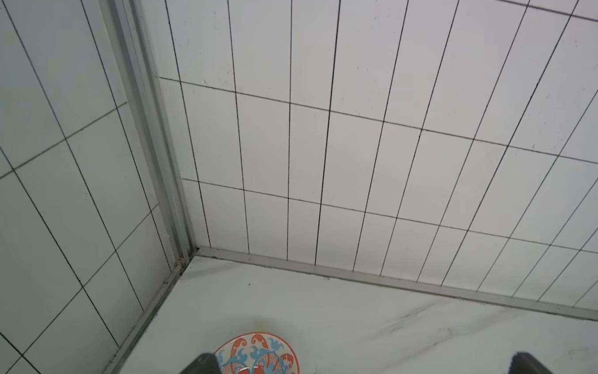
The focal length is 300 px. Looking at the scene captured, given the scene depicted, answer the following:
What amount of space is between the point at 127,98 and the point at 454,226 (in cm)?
52.7

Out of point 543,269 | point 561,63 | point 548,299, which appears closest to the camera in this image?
point 561,63

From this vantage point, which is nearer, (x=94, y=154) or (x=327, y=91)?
(x=327, y=91)

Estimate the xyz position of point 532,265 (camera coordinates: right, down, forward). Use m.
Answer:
(0.433, 0.137, 0.476)

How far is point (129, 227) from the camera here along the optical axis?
20.34 inches

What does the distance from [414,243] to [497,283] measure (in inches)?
7.73

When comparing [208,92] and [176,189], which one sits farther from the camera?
[176,189]

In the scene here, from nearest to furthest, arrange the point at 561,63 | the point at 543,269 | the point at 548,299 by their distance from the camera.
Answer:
the point at 561,63
the point at 543,269
the point at 548,299

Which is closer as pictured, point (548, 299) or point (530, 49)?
point (530, 49)

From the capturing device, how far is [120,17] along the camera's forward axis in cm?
40.4

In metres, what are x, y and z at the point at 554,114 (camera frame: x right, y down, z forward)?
(0.343, -0.093, 0.344)

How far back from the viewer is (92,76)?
41.3cm

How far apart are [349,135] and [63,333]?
436 mm

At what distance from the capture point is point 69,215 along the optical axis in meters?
0.414

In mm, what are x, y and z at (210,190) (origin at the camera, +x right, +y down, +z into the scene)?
(-143, 7, 547)

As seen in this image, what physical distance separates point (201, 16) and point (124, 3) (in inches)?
3.21

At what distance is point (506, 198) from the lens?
0.423 m

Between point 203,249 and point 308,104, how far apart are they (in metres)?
0.354

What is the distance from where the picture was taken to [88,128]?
0.422 metres

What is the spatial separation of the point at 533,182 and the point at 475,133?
0.128 m

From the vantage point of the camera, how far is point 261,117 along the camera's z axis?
1.480 ft

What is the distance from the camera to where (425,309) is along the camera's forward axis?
1.636 feet

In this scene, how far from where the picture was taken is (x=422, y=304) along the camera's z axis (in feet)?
1.656
